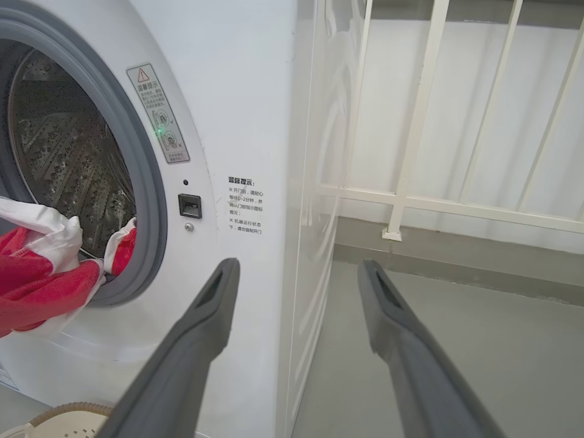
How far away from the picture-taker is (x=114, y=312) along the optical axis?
0.36 metres

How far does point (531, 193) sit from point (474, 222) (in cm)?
20.9

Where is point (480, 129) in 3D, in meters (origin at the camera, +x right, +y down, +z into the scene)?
(0.590, -0.281, 0.924)

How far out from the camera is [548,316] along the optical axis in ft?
2.86

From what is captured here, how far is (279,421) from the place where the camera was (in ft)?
1.14

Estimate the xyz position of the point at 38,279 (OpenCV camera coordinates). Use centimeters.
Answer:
(-25.8, 6.2, 29.0)

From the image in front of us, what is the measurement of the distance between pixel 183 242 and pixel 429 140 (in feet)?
3.13

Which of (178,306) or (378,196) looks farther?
(378,196)

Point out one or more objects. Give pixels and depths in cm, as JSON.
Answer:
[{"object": "white railing", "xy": [484, 207], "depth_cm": 97.9}]

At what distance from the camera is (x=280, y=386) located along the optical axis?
31.9 centimetres

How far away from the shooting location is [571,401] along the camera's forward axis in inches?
23.92

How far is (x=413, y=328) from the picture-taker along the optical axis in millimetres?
71

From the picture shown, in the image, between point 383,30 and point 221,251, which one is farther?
point 383,30

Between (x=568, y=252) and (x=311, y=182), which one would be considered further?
(x=568, y=252)

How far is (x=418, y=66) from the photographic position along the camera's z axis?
3.002ft

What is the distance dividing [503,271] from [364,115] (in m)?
0.70

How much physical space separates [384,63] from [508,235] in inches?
31.25

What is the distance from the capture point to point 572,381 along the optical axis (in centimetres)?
65.5
